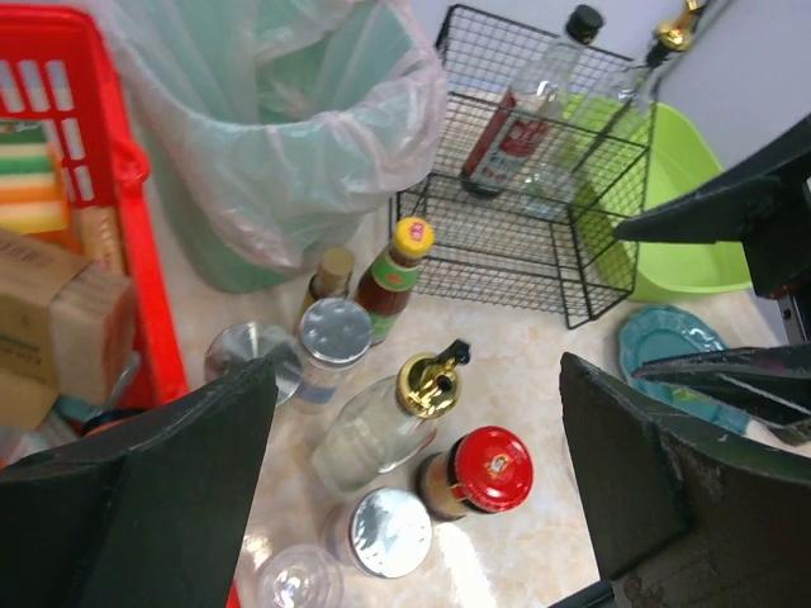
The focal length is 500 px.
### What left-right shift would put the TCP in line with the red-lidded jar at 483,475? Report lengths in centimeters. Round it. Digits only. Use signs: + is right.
5

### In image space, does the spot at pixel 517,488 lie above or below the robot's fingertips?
below

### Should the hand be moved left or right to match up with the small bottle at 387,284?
left

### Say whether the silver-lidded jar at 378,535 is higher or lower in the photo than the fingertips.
lower

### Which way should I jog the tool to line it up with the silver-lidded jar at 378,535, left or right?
left

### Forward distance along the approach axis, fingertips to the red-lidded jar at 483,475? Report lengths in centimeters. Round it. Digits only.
7

